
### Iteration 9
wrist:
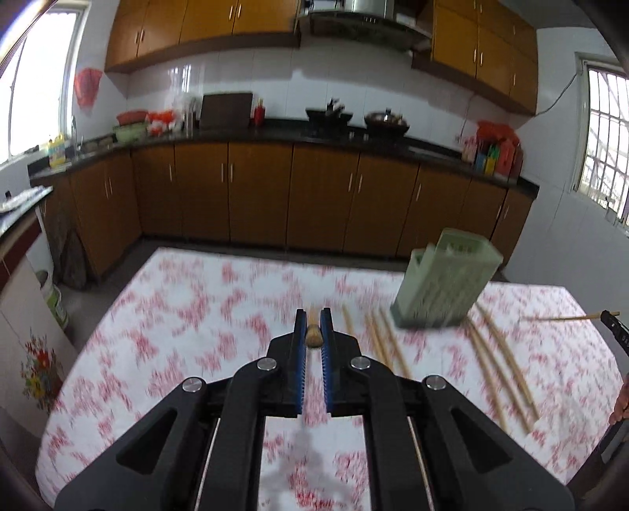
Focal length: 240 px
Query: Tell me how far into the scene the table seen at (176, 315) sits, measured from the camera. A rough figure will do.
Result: 30 cm.
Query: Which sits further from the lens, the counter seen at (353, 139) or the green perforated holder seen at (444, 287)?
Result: The counter.
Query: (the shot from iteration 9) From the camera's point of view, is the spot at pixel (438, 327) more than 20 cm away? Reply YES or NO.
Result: YES.

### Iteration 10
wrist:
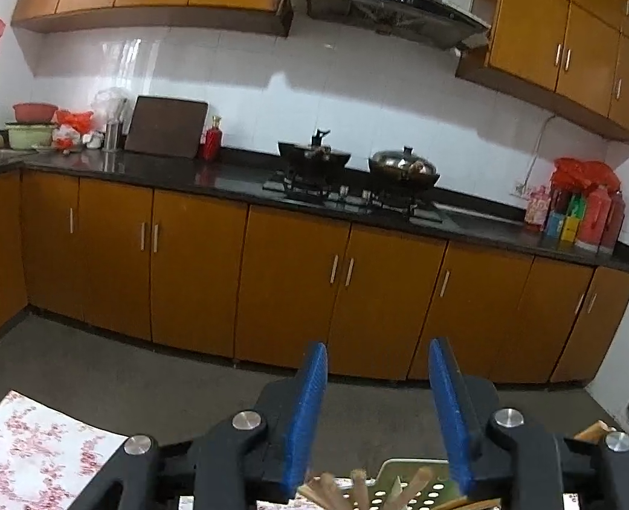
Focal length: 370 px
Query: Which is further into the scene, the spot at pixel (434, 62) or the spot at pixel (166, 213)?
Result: The spot at pixel (434, 62).
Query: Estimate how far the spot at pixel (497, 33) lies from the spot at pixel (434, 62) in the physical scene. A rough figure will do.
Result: 42 cm.
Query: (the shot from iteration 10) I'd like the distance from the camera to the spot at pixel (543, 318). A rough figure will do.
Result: 145 cm.
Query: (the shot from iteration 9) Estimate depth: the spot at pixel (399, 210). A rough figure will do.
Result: 144 cm.

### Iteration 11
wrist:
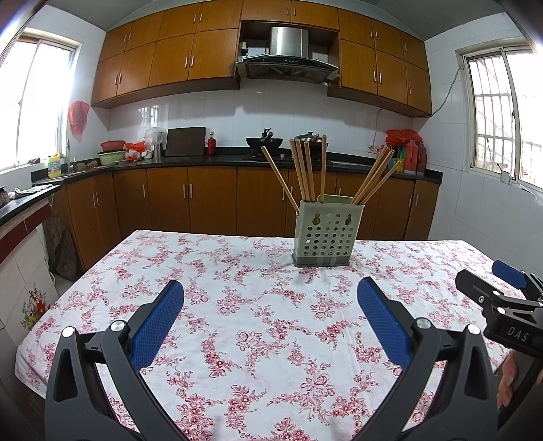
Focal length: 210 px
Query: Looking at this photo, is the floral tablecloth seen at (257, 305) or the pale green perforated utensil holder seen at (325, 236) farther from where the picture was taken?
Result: The pale green perforated utensil holder.
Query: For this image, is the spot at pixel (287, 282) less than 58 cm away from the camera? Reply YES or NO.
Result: YES.
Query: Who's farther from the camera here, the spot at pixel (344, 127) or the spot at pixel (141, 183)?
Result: The spot at pixel (344, 127).
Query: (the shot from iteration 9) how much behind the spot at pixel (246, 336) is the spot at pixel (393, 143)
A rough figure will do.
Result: 118 cm.
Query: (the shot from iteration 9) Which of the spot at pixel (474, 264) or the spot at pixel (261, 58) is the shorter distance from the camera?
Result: The spot at pixel (474, 264).
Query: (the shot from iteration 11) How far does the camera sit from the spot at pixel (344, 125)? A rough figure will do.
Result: 190 cm.
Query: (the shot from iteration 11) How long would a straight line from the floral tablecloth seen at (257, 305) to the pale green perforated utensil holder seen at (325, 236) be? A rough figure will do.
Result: 19 cm.
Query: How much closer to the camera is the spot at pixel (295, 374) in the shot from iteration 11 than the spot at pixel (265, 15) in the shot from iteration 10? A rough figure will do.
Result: 111 cm.
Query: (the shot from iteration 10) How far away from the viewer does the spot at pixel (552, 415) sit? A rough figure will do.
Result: 141 cm.
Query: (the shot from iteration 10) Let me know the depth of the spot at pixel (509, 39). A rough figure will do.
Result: 126 cm.
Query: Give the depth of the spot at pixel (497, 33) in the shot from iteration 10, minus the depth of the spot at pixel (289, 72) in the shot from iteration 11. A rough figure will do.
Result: -27 cm.
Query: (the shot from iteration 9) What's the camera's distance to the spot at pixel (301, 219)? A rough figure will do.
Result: 149 cm.
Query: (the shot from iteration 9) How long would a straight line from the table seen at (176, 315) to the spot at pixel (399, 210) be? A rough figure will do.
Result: 141 cm.
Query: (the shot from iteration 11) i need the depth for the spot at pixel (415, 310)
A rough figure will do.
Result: 28 cm.
